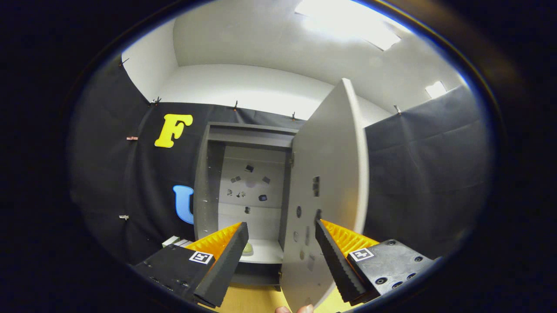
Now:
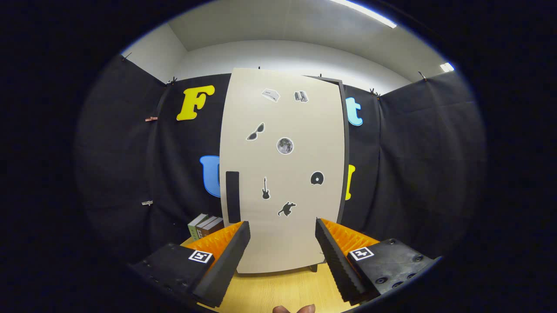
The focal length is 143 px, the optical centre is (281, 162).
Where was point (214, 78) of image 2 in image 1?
[194, 107]
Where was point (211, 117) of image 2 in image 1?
[186, 149]
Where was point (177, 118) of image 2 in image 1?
[155, 144]
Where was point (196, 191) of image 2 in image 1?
[168, 216]
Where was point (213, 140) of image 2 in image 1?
[186, 171]
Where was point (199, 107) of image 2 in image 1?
[176, 136]
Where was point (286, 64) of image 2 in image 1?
[262, 98]
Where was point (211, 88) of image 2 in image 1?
[190, 117]
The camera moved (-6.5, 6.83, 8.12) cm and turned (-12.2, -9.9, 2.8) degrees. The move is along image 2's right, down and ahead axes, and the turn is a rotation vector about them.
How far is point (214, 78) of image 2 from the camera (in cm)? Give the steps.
Same point in image 1: (194, 107)
Lens distortion: too large to triangulate
Estimated depth ≈ 81.3 cm
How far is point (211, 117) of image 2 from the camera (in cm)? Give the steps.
Same point in image 1: (186, 149)
Lens distortion: too large to triangulate
Estimated depth ≈ 81.9 cm
